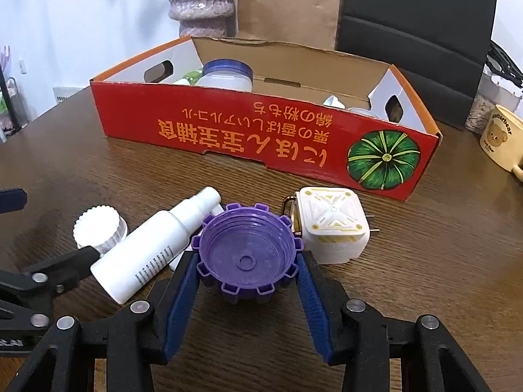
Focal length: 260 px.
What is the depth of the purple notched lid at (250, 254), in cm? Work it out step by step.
True size ≈ 4.8 cm
Endpoints: (203, 225), (291, 279)
Size in the image = √((291 − 203)² + (279 − 225)²) = 103 px
Depth = focal length × true size ÷ size in the image = 260 × 4.8 ÷ 103 = 12.1 cm
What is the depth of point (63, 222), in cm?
17.2
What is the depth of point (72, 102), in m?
0.353
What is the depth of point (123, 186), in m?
0.205
